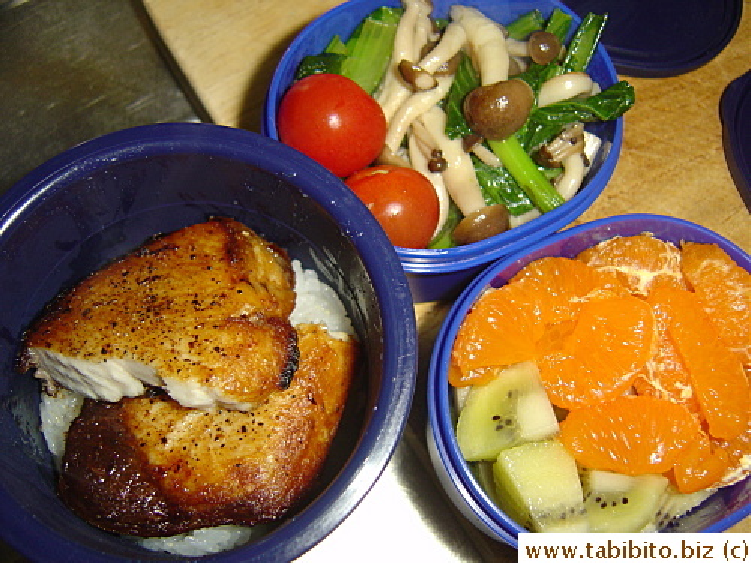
Give me the width of the cherry tomato located at 332,122, please.
=> 2.7 centimeters
Give me the width of the mandarin orange segment located at 630,434, please.
=> 2.2 centimeters
Give me the width of the kiwi slice located at 505,413, please.
=> 2.0 centimeters
Which of the shimeji mushroom located at 454,164 and the kiwi slice located at 505,413 is the camera farther from?
=> the shimeji mushroom
Length of the mandarin orange segment located at 630,434 (longest side)?
=> 3.9 centimeters
